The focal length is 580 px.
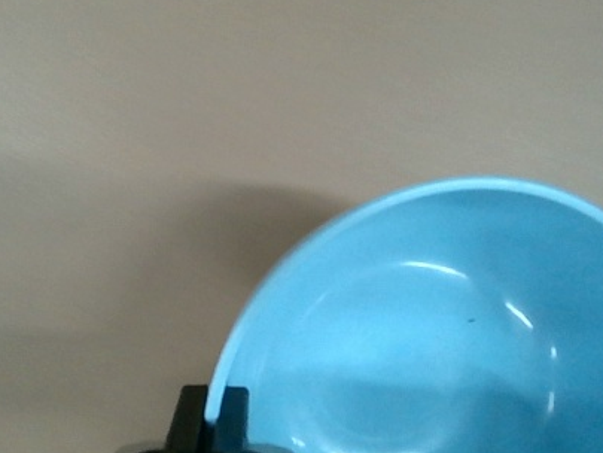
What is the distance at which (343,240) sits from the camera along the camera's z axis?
16.3cm

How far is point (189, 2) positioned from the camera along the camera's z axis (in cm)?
21.2

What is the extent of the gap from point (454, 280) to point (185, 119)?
11.2cm

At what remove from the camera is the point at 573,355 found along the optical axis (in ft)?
0.564

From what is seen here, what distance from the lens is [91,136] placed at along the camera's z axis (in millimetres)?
210

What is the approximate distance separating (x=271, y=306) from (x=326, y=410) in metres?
0.039

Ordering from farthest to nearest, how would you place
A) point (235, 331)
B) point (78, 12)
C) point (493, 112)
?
point (493, 112), point (78, 12), point (235, 331)

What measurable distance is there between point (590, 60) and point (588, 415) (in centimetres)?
13.9

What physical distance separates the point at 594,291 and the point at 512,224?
0.093 feet

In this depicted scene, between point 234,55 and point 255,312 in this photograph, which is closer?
point 255,312

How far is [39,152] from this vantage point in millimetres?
208

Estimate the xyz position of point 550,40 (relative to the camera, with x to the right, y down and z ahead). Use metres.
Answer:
(0.096, -0.072, 0.232)

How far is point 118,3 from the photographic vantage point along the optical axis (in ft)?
0.682

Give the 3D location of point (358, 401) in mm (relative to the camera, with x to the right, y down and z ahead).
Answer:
(17, 54, 179)

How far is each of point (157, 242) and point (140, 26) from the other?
0.266 ft

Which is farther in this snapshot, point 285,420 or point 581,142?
point 581,142

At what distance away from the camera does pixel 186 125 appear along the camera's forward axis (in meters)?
0.215

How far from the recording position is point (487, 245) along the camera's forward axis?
0.547 feet

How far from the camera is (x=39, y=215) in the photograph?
210mm

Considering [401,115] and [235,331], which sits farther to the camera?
[401,115]

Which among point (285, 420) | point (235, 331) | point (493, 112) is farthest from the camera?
point (493, 112)

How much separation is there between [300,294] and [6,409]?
0.132 meters

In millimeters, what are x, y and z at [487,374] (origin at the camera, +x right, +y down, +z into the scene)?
(56, 45, 180)
